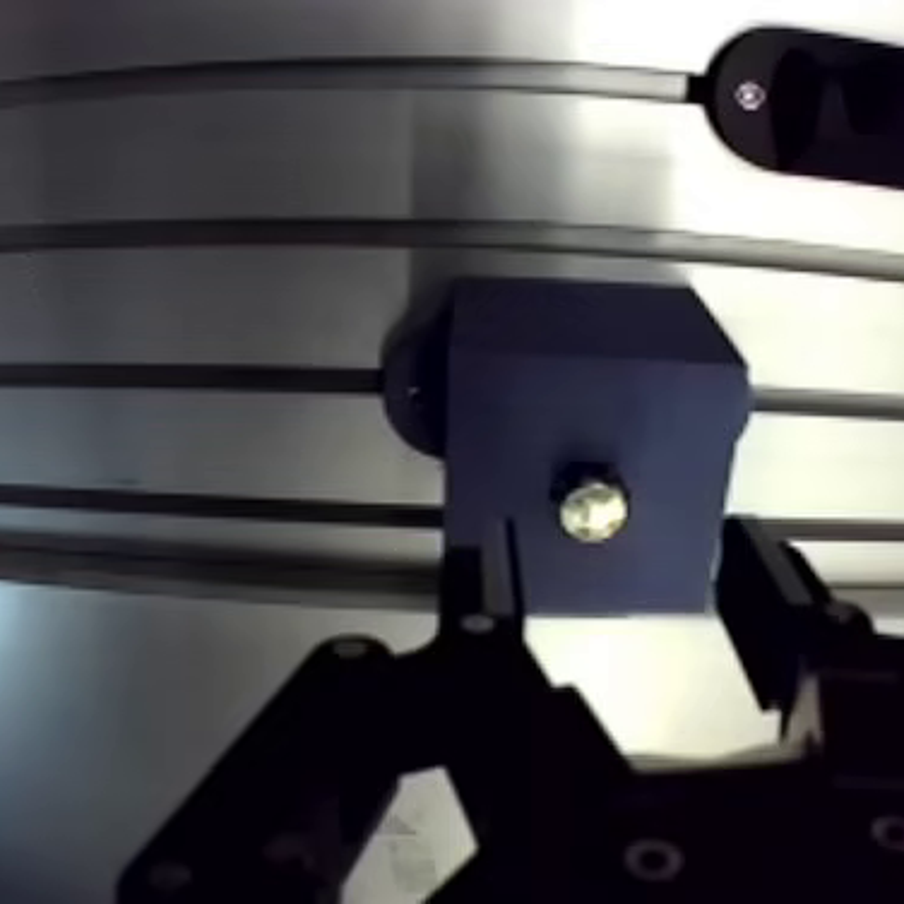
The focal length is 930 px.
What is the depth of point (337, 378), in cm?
30.5
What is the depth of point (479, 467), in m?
0.23
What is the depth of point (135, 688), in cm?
35.0
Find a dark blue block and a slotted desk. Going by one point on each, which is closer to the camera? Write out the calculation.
Dark blue block: pixel (587, 383), depth ≈ 22.4 cm
Slotted desk: pixel (46, 313), depth ≈ 29.2 cm
Comparison: 22.4 < 29.2
Closer: dark blue block
